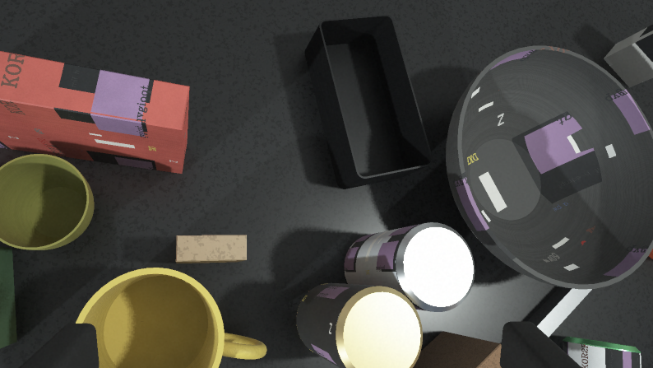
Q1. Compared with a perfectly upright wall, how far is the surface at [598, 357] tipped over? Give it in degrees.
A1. ~40 deg

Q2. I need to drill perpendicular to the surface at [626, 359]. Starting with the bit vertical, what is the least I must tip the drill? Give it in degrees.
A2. ~8 deg

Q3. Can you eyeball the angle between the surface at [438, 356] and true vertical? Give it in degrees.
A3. ~0 deg

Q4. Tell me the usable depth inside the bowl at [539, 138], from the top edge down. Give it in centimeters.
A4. ~8.7cm

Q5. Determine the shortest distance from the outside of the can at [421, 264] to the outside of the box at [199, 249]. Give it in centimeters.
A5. ~10.3cm

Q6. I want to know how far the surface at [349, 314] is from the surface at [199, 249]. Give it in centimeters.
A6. ~12.4cm

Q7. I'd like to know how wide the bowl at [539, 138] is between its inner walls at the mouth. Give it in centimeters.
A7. ~22.7cm

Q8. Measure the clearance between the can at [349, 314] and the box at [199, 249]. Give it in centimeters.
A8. ~7.0cm

